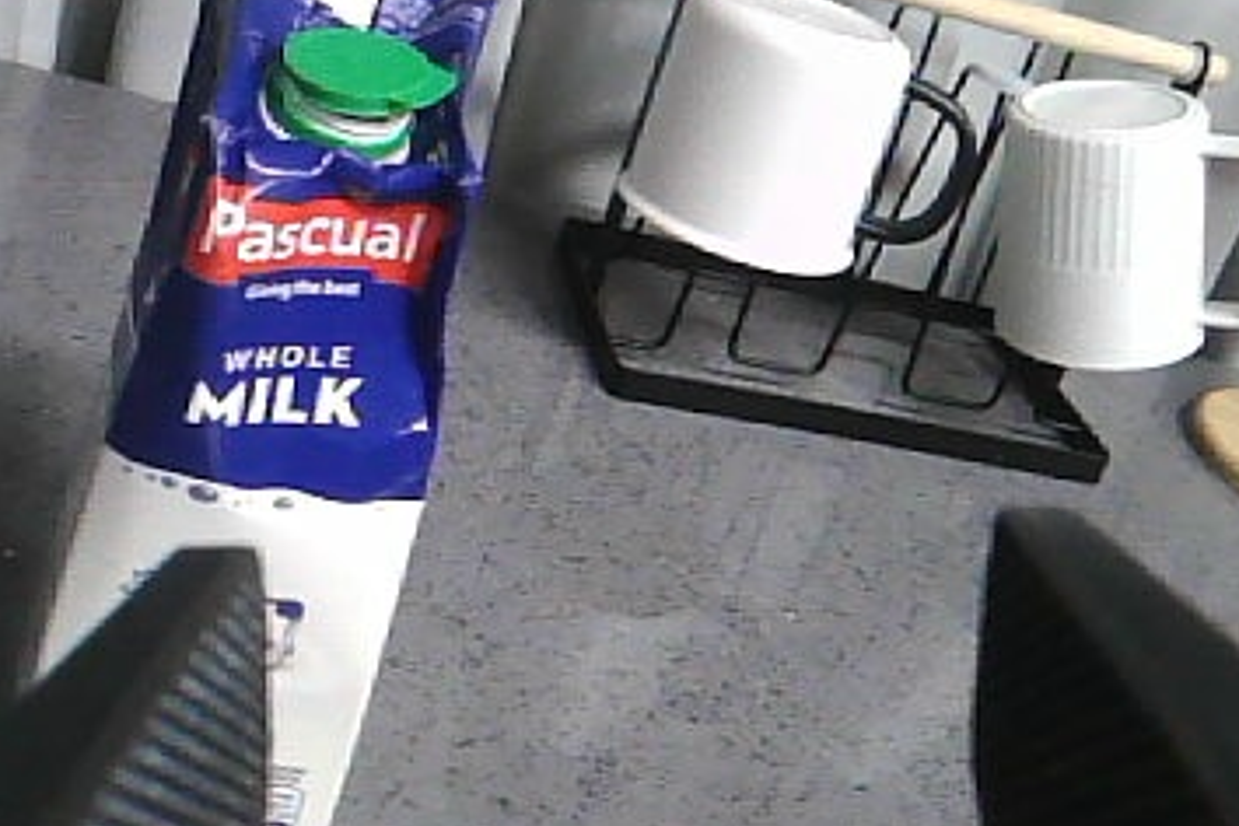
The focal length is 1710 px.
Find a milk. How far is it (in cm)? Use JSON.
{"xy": [320, 372], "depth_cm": 35.3}
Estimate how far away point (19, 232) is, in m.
0.634
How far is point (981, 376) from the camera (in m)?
0.792
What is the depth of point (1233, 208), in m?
0.704
